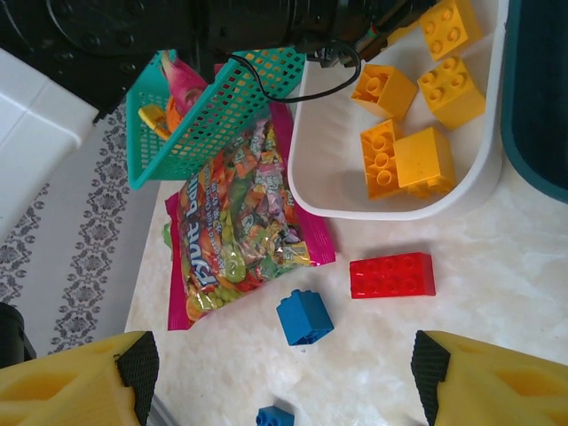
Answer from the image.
Sweeping the flat red brick at (x=391, y=274) closer to the blue brick at (x=305, y=317): fingers go on which side of the flat red brick at (x=391, y=274), right or left, in the camera view?
Answer:
right
Which way in the image would the flat red brick at (x=391, y=274) need to slide to cover the blue brick at (x=305, y=317), right or left?
Answer:
left
